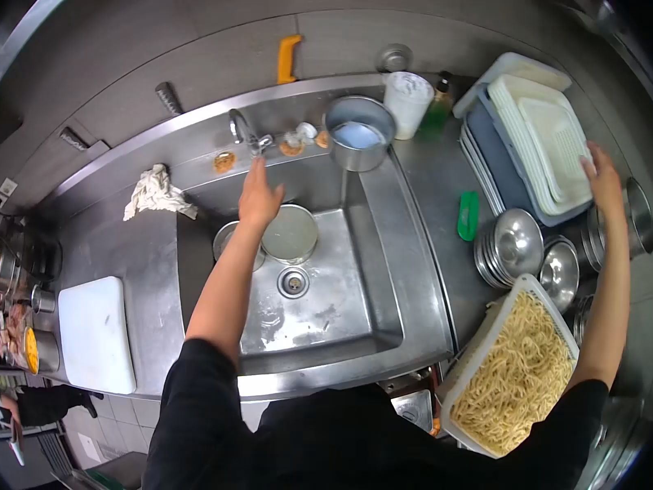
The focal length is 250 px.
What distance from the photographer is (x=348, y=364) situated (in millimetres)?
506

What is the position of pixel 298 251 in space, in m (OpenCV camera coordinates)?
(-0.098, 0.023, 0.859)

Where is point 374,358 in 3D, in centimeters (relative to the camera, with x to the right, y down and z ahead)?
(10.9, 25.1, 50.9)

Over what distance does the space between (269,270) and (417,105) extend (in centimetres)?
77.3

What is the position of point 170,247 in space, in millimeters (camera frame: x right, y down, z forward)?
(-425, 6, 589)

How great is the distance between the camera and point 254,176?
0.486 meters

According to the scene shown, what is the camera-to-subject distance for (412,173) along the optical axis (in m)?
0.617

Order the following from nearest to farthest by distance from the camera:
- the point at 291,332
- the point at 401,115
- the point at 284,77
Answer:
1. the point at 284,77
2. the point at 401,115
3. the point at 291,332

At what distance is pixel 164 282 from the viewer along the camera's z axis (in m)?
0.563

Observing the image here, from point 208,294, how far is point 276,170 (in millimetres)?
596

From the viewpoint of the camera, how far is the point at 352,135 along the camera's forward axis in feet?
2.066

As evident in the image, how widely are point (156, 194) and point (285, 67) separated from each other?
0.508m

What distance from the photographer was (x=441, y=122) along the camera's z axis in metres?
0.602

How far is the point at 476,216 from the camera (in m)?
0.538

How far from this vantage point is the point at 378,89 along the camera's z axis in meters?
0.569

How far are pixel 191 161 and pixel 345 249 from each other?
2.102 ft

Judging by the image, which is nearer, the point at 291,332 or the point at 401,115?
the point at 401,115

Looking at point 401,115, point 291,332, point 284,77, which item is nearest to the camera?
point 284,77

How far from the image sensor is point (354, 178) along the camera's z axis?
734mm

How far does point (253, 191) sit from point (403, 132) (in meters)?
0.404

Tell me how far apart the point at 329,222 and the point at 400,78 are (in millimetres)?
625

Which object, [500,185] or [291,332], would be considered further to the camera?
[291,332]

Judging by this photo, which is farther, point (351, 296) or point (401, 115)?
point (351, 296)
